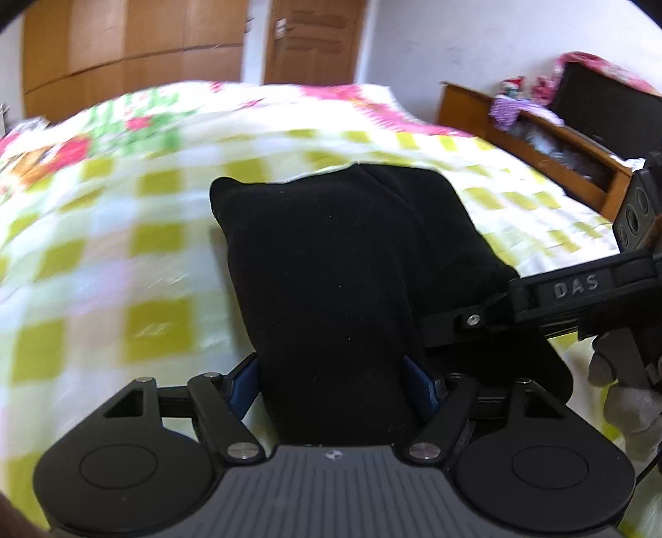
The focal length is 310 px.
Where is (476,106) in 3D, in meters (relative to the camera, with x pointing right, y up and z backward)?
(0.653, 0.824, -1.113)

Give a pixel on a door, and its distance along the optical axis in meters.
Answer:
(314,42), 2.076 meters

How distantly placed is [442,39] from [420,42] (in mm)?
240

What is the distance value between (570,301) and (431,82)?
2.343 metres

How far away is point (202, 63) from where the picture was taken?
4.897 feet

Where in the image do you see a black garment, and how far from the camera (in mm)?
(331, 257), 172 mm

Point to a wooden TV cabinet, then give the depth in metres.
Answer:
(550, 153), 0.888 metres

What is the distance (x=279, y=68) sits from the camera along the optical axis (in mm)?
2150

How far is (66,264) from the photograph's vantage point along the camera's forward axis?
0.209 metres

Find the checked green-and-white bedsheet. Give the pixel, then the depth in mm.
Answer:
(144,269), 226 mm

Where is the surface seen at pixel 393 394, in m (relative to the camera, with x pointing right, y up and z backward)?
(0.028, -0.050, -0.138)

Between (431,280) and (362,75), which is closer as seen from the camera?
(431,280)

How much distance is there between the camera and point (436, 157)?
20.83 inches

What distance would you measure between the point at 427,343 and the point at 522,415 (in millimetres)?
100

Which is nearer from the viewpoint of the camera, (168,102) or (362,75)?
(168,102)

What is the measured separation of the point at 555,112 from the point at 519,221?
1.234 m

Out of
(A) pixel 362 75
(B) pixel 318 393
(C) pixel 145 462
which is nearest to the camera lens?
(C) pixel 145 462

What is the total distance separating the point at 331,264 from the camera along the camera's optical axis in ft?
0.556

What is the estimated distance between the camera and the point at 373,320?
154 mm

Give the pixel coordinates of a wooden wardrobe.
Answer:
(124, 54)

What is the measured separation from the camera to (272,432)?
0.469 ft

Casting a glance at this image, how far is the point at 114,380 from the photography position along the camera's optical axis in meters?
0.152
